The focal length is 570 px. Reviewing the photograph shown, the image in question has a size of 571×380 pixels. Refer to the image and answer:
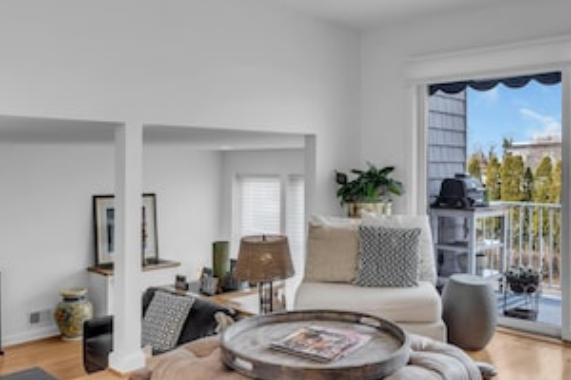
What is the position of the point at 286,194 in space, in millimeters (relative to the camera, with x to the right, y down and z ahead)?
(20, 48, 7065)

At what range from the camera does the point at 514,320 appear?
435cm

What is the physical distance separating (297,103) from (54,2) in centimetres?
204

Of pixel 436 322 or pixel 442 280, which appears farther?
pixel 442 280

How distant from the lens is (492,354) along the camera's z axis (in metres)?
3.80

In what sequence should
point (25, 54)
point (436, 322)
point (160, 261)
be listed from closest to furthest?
point (25, 54), point (436, 322), point (160, 261)

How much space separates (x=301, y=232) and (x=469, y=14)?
11.3 feet

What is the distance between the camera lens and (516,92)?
172 inches

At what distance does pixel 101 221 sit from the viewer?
657 cm

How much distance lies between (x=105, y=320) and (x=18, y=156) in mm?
2327

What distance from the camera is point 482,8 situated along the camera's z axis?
4286 mm

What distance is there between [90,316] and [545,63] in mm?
5151

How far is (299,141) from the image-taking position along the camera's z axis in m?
5.39

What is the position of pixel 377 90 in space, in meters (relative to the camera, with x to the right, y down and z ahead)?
(0.84, -0.91, 5.03)

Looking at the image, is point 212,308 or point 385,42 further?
point 385,42

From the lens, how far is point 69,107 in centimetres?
324

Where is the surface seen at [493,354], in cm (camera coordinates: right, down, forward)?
(140, 109, 380)

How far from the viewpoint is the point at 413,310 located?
356 centimetres

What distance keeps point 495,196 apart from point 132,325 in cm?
294

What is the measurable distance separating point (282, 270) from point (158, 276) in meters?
4.00

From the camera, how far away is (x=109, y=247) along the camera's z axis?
6.63 metres

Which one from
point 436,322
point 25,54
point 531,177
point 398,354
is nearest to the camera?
point 398,354

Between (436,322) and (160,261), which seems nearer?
(436,322)
